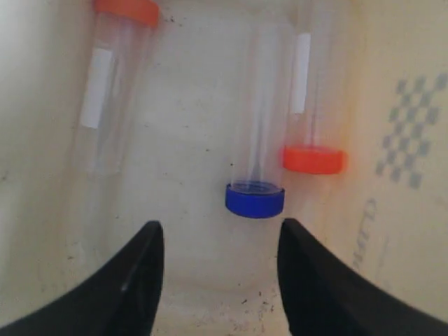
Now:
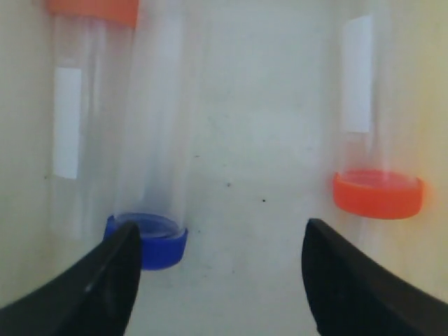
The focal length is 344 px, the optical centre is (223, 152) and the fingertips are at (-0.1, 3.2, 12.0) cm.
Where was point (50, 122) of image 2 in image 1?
[84, 87]
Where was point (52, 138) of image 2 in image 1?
[83, 98]
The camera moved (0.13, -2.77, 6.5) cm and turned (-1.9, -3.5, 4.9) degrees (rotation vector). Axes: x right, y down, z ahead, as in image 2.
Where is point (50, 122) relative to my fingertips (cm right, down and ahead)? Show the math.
In image 1: (84, 87)
Lens distortion: small
With the camera's turn undone = (84, 87) rotated by (1.9, 3.5, -4.9) degrees = (102, 88)
Shift in x = 102 − 50 = 52 px
Pixels from centre = 102 − 223 = -121 px
Depth = (focal length × move right − pixels from centre × move ahead) / shift = (344 × 0.13 − (-121) × 6.5) / 52 = (44.72 − (-786.5)) / 52 = 831.22 / 52 = 16.0 cm
Right of the camera = (x − centre x) × depth / focal length = (50 − 223) × 16.0 / 344 = -8.0 cm
Down from the camera = (y − centre y) × depth / focal length = (122 − 152) × 16.0 / 344 = -1.4 cm
From the fingertips = (right, down, depth) − fingertips = (-8.0, -1.4, 16.0) − (-0.1, 3.2, 12.0) = (-7.9, -4.6, 4.0) cm
Between the fingers? no
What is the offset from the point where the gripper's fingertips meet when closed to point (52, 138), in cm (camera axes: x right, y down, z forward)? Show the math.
In image 1: (83, 98)
Lens distortion: small
With the camera's turn undone = (83, 98) rotated by (1.9, 3.5, -4.9) degrees = (102, 99)
Shift in x = 102 − 52 = 50 px
Pixels from centre = 102 − 223 = -121 px
Depth = (focal length × move right − pixels from centre × move ahead) / shift = (344 × 0.13 − (-121) × 6.5) / 50 = (44.72 − (-786.5)) / 50 = 831.22 / 50 = 16.6 cm
Right of the camera = (x − centre x) × depth / focal length = (52 − 223) × 16.6 / 344 = -8.3 cm
Down from the camera = (y − centre y) × depth / focal length = (138 − 152) × 16.6 / 344 = -0.7 cm
From the fingertips = (right, down, depth) − fingertips = (-8.3, -0.7, 16.6) − (-0.1, 3.2, 12.0) = (-8.2, -3.9, 4.6) cm
Between the fingers? no
